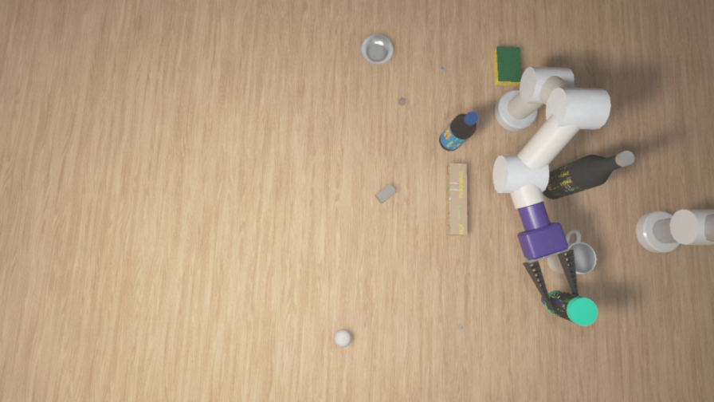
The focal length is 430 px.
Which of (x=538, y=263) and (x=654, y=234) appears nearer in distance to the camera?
(x=538, y=263)

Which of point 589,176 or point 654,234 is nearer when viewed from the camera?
point 589,176

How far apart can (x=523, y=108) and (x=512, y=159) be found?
248 mm

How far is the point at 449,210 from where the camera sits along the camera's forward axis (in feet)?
3.712

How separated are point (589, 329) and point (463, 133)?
0.618 m

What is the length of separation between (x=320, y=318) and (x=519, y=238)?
0.520 m

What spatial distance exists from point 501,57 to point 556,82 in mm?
284

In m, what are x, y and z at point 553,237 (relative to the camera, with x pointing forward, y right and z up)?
(0.939, 0.426, -0.079)

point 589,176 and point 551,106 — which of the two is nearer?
point 551,106

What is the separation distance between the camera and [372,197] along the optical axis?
3.784 feet

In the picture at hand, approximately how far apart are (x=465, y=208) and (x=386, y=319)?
1.153ft

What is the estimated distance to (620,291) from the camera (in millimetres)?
1163

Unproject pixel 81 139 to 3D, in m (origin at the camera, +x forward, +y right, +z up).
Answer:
(1.121, -0.713, 0.158)

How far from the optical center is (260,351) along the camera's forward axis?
1.071 m

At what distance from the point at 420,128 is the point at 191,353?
0.825 meters

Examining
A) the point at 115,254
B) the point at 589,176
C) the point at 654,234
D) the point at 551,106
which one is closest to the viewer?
the point at 551,106

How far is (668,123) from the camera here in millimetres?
1253

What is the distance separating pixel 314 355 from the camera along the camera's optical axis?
1.079m

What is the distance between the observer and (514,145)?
1207 millimetres

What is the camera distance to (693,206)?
3.994 ft

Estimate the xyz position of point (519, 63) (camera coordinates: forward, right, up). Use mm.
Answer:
(1215, 455, 386)

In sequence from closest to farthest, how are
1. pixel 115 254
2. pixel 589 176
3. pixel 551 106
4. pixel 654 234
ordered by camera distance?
pixel 551 106 → pixel 589 176 → pixel 115 254 → pixel 654 234

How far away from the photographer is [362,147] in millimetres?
1173
